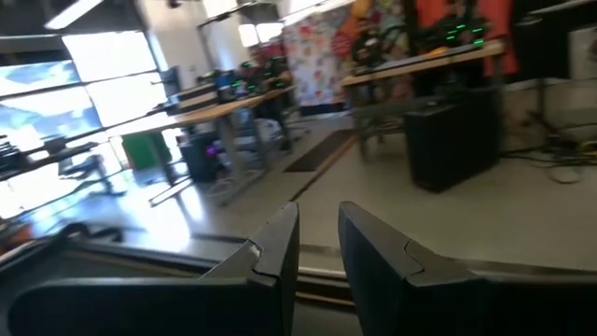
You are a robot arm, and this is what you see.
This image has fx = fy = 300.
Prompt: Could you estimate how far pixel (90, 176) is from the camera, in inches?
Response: approximately 170.0 inches

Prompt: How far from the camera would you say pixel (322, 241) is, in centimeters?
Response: approximately 184.7 centimeters

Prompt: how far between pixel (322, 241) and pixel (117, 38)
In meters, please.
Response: approximately 4.687 meters

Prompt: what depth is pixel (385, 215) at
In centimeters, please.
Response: approximately 192.0 centimeters

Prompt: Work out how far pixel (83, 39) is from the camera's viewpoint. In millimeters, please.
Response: approximately 4347 millimeters

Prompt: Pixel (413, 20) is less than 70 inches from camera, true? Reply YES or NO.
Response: NO

